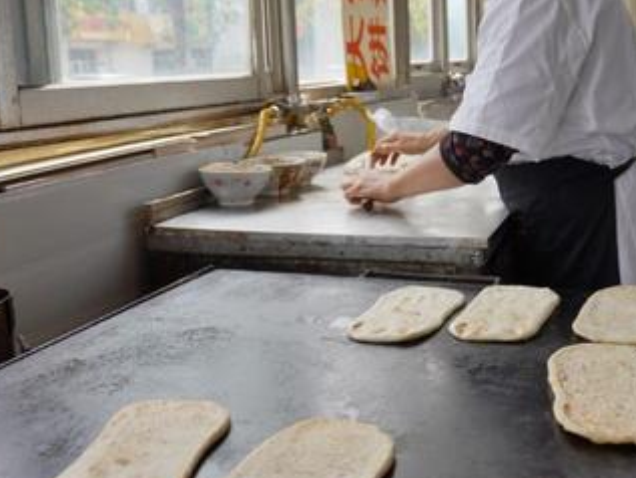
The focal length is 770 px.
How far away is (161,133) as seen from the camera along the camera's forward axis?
210cm

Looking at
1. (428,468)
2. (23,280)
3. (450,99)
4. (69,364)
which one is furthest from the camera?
(450,99)

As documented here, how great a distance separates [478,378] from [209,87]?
1.56m

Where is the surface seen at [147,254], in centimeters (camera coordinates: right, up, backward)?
(-41, -3, -193)

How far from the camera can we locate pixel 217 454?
3.01 ft

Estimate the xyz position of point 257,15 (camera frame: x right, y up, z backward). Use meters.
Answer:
(-0.21, 0.78, -2.65)

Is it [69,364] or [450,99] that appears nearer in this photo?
[69,364]

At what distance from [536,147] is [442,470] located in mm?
974

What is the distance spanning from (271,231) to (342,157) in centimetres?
135

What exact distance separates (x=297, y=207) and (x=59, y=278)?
67 cm

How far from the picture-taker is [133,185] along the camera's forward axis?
1867 mm

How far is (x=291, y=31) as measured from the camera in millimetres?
2721

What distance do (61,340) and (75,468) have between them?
17.0 inches

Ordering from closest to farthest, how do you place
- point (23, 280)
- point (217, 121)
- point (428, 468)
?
point (428, 468)
point (23, 280)
point (217, 121)

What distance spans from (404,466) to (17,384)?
568mm

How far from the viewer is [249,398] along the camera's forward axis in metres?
1.05

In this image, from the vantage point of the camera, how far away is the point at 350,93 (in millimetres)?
3217

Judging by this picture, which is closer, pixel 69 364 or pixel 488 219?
pixel 69 364

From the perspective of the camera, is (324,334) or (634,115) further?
(634,115)

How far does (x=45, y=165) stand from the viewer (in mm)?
1592

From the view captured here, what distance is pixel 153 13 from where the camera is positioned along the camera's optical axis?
2154 millimetres

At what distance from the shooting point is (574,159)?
1808 mm

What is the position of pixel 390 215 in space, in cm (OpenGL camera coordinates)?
(18, 6, -195)
